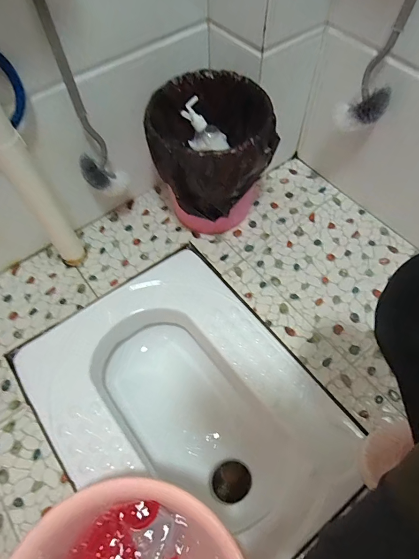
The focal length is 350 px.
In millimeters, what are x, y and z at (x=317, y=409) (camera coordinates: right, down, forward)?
(189, 231, 606)

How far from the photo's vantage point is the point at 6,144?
518 mm

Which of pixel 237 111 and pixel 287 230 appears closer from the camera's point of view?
pixel 237 111

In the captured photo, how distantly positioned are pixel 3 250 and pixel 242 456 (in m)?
0.643

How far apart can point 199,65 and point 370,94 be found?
0.329 metres

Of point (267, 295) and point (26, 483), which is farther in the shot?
point (267, 295)

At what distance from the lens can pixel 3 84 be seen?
53.2 cm

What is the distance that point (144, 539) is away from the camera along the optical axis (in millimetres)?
440

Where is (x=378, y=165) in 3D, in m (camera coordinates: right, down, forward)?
(0.306, -0.202, 0.662)

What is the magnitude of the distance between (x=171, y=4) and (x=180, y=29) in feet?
0.129

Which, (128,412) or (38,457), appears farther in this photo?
(128,412)

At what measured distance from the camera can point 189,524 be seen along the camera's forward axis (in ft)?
1.473

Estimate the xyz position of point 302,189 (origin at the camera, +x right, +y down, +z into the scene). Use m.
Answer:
(0.221, -0.209, 0.862)

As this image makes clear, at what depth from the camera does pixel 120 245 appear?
2.592 feet

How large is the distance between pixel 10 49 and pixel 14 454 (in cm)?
62.6

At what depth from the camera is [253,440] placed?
0.699m

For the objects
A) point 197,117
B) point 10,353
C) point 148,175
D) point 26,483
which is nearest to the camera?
point 26,483

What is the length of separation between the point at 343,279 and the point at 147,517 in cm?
55.8

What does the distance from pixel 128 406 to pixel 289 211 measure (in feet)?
1.835

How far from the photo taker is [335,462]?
568 mm

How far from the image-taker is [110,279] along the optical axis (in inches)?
29.31

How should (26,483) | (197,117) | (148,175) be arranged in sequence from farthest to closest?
(148,175) > (197,117) > (26,483)

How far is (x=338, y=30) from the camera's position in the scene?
0.666 meters
